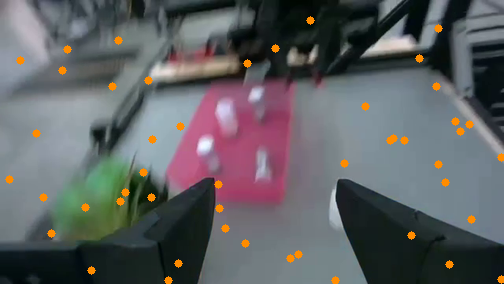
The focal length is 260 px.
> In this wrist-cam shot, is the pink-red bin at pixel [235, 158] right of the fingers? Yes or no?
No.
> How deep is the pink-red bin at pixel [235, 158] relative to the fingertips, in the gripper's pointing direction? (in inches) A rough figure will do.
13 in.
